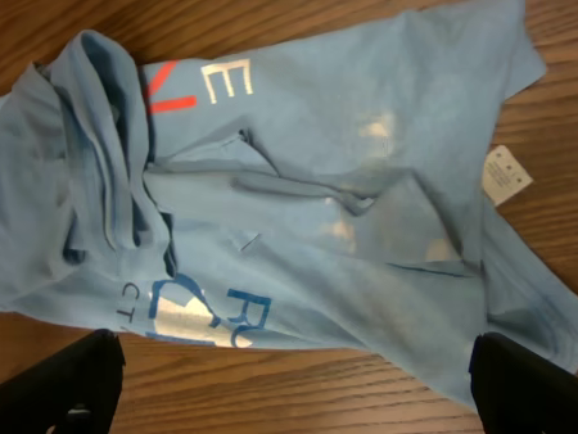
remaining stroke from fingertips to the light blue T-shirt at x=235, y=202:
15.3 centimetres
viewer distance to the small white tag at x=506, y=177:
22.9 centimetres
